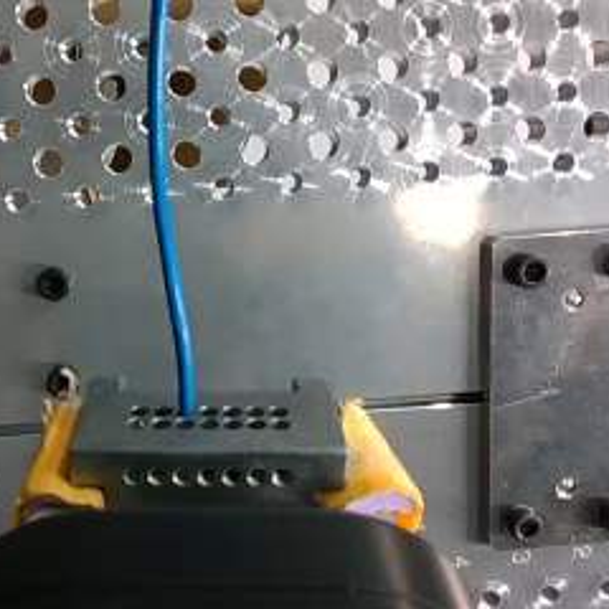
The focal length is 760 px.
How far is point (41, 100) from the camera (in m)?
0.22
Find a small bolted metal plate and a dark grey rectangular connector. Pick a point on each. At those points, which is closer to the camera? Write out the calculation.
Small bolted metal plate: at (567, 333), depth ≈ 23.1 cm
Dark grey rectangular connector: at (255, 452), depth ≈ 10.8 cm
Depths: 10.8 < 23.1
Closer: dark grey rectangular connector
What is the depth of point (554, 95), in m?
0.22
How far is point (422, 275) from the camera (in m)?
0.23
